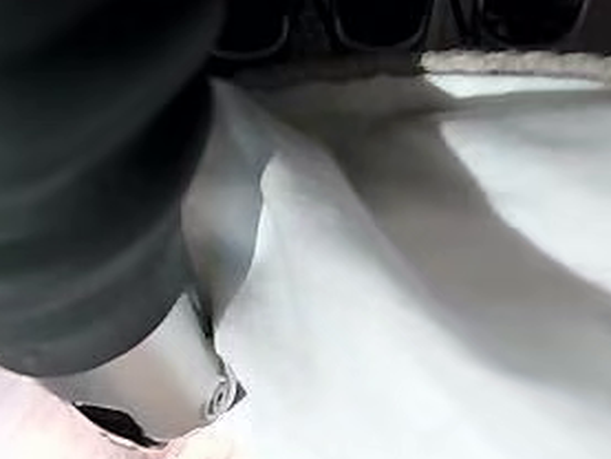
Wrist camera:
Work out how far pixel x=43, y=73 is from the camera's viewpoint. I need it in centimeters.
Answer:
12.7 cm.
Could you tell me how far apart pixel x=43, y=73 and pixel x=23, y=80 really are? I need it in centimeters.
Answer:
0.4 cm.
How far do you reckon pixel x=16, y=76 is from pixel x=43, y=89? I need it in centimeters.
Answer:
0.5 cm.
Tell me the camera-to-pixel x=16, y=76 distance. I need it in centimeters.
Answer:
12.4 cm.
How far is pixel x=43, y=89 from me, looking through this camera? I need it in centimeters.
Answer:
12.8 cm.
